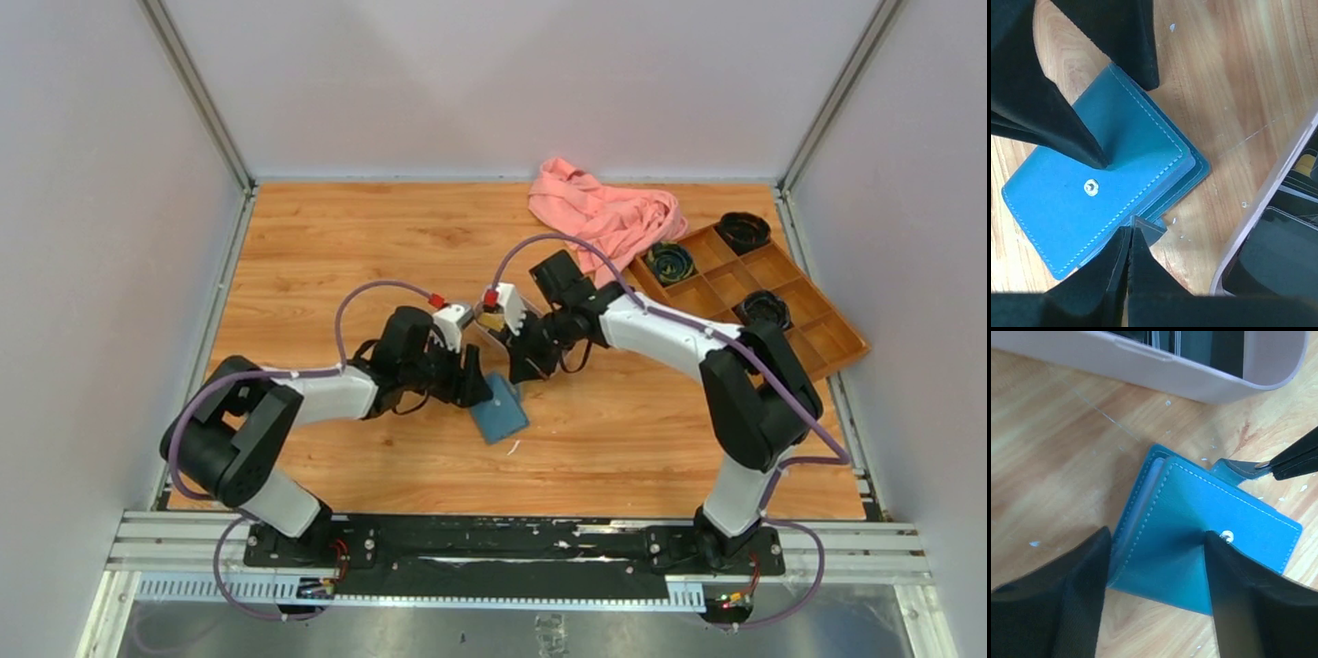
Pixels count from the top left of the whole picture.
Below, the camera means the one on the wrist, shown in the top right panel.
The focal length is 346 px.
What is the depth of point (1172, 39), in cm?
18.7
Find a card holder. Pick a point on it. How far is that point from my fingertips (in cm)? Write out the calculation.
Where the fingertips would meet: at (1129, 235), depth ≈ 14.9 cm
Card holder: at (1064, 207), depth ≈ 18.9 cm
Ahead = object depth - fingertip depth = 18.9 - 14.9 = 4.0 cm
Right of the fingertips ≈ -3.7 cm
Down from the fingertips ≈ -1.0 cm
Distance = √(ahead² + right² + down²) = √(4.0² + (-3.7)² + (-1.0)²) = 5.5 cm
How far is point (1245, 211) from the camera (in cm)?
18.9
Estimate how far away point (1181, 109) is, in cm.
19.1
